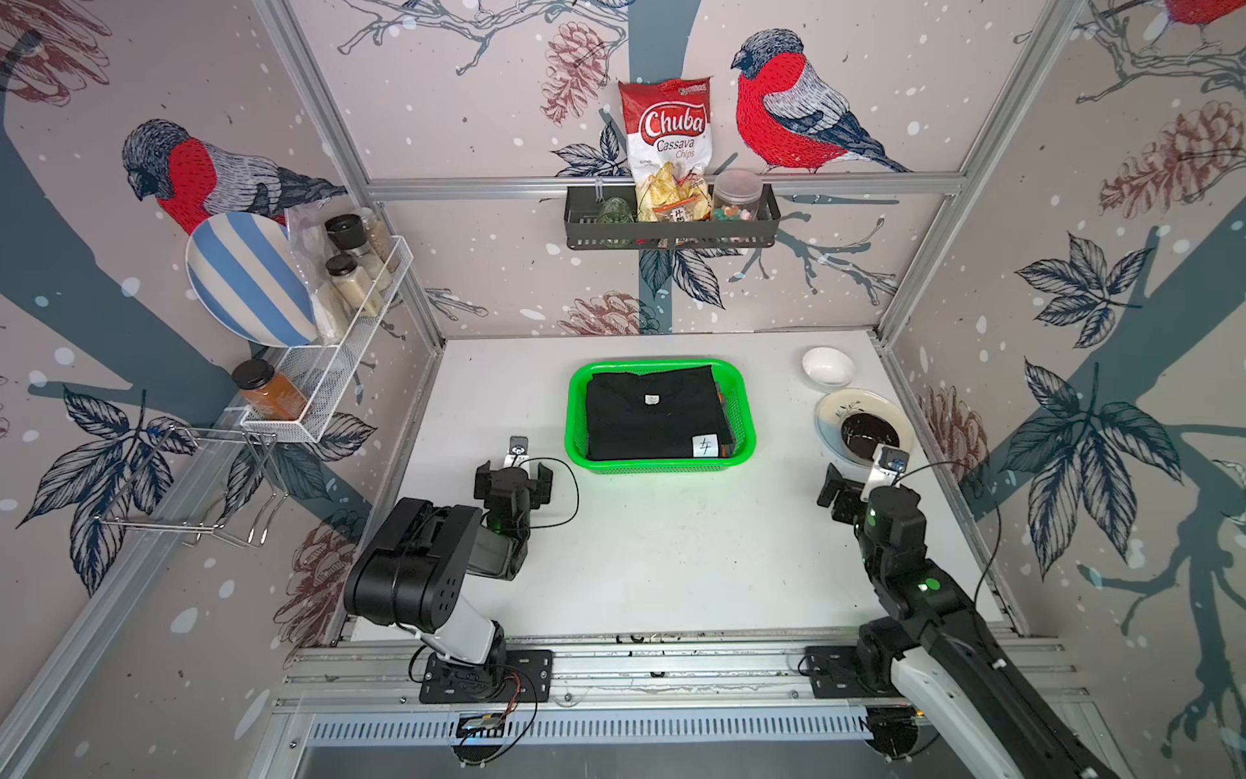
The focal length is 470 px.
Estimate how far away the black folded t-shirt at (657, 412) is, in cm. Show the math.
Actual span ≈ 31.0 cm
Endpoints: (585, 412), (729, 412)
Apparent span = 729 - 585 = 144 px
Depth = focal length · actual span / apparent span = 470 · 31.0 / 144 = 101.2 cm
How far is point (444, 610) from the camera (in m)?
0.474
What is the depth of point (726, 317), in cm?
125.3
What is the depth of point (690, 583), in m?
0.851
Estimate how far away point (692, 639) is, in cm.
80.3
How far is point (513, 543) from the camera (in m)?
0.699
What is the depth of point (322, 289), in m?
0.730
